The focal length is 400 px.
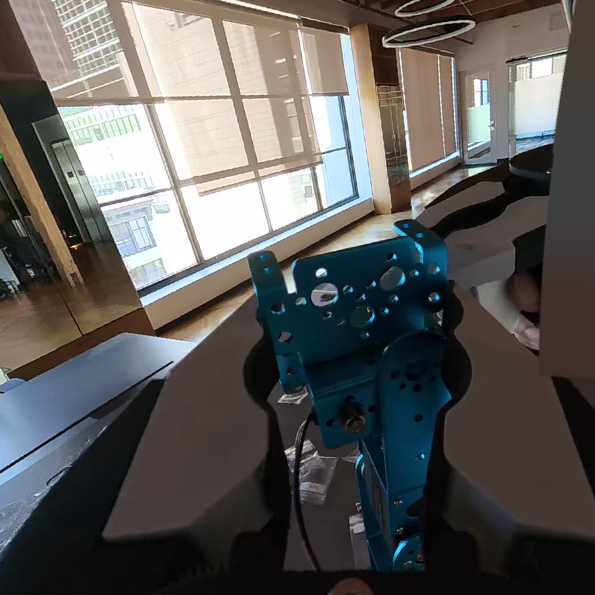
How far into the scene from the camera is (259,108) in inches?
207.37

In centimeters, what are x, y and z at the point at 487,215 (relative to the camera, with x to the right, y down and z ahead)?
(9.1, -3.9, 18.0)

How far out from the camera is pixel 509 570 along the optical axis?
57 mm

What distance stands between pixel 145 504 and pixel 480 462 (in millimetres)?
57

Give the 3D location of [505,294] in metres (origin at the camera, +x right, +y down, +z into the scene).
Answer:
(0.095, -0.001, 0.168)

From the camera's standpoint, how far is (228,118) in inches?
192.90

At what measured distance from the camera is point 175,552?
0.061 meters

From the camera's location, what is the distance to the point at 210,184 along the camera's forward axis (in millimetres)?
4750

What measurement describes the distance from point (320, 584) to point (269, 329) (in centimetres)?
7.6

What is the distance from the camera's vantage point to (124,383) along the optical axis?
172.7cm

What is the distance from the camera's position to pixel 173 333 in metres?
3.946

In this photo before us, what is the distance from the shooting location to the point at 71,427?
1504 mm

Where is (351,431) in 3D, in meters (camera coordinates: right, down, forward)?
(0.018, 0.042, 0.122)

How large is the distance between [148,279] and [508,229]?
4.354m

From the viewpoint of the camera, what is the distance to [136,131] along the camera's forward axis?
4.084 metres
